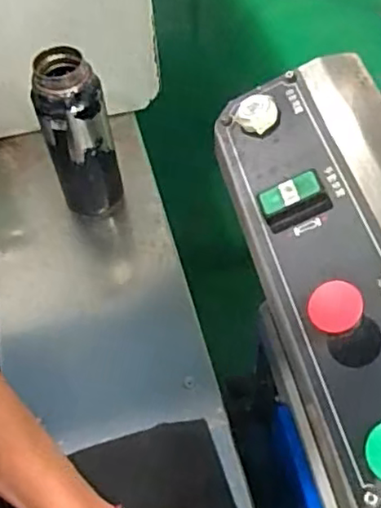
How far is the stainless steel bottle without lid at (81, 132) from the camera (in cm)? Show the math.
Edge pixels: (56, 46), (98, 215)
Real size ≈ 22.0 cm
Size in the image = √((98 − 56)² + (215 − 46)²) = 174 px
Focal length ≈ 630 px
Depth = focal length × real size ÷ size in the image = 630 × 22.0 ÷ 174 = 79.7 cm
